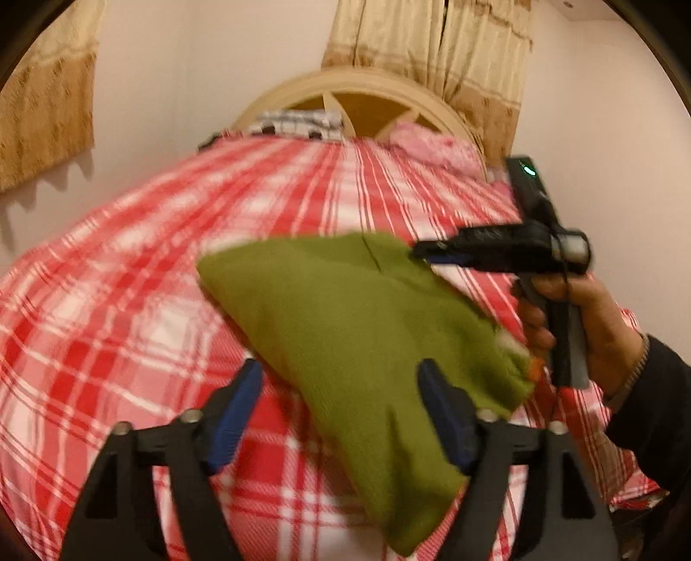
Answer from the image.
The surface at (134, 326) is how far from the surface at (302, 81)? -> A string stretched from the surface at (302, 81) to the surface at (134, 326) would measure 73 inches.
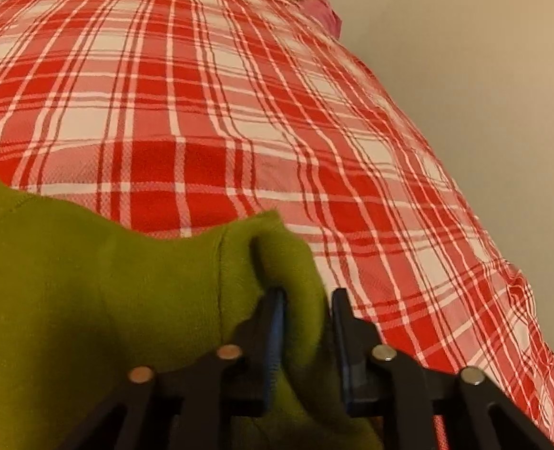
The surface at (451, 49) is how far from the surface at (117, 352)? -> A string stretched from the surface at (117, 352) to the surface at (451, 49) would measure 66 inches.
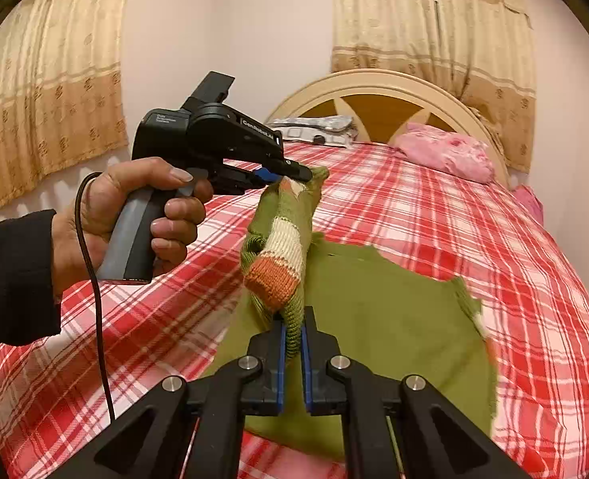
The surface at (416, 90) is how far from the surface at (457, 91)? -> A string stretched from the surface at (457, 91) to the surface at (416, 90) would measure 11 inches.
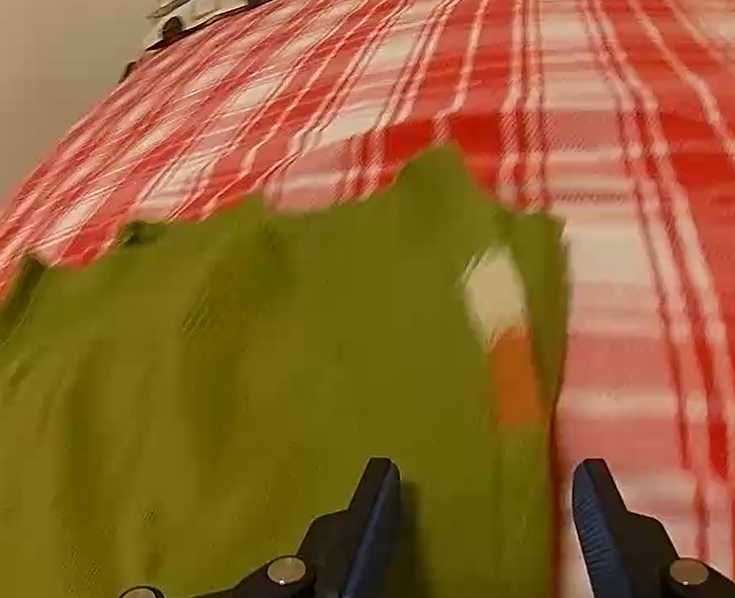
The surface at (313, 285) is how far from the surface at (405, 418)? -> A string stretched from the surface at (405, 418) to the surface at (313, 285) would measure 4 inches.
